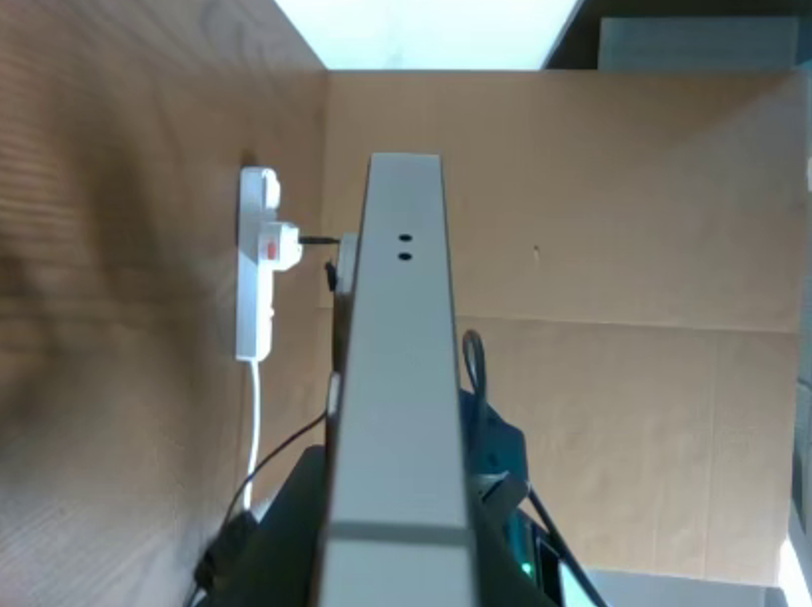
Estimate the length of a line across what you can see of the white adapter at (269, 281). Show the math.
Real size ~ 20.3 cm
Endpoints: (267, 356), (272, 171)
Size in pixels = sqrt((272 - 267)**2 + (356 - 171)**2) = 185 px
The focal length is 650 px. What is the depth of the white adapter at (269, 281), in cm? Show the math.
Distance from the camera = focal length * real size / size in pixels = 650 * 20.3 / 185 = 71.3 cm
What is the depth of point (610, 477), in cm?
103.6
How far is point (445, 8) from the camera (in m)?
0.787
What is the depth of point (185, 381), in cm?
55.8
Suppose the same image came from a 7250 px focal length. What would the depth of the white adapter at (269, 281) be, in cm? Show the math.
Distance from the camera = focal length * real size / size in pixels = 7250 * 20.3 / 185 = 795.5 cm
